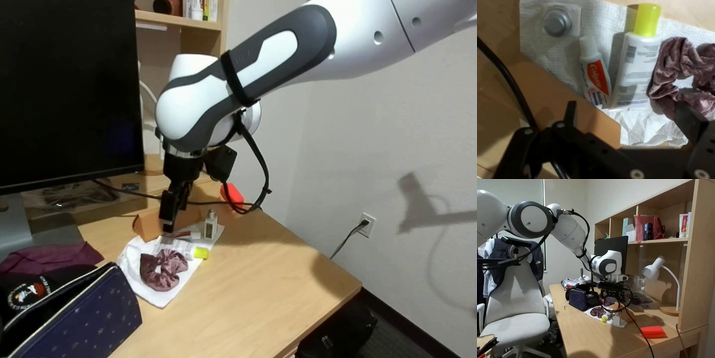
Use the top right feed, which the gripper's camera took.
- If I'm looking through this camera, how far away is the toothpaste tube at (596, 77)?
- 20.3 centimeters
- From where this photo was taken, how far away is the maroon scrunchie at (708, 67)?
- 20.1 centimeters
- Does the camera see the cloth at (683, 29) from a shorter distance than the yellow-green cap at (648, 20)?
- Nope
- So which is further, the surface at (714, 161) or the surface at (578, 82)?
- The surface at (578, 82)
- camera to the surface at (570, 80) distance pls
- 22.0 centimeters
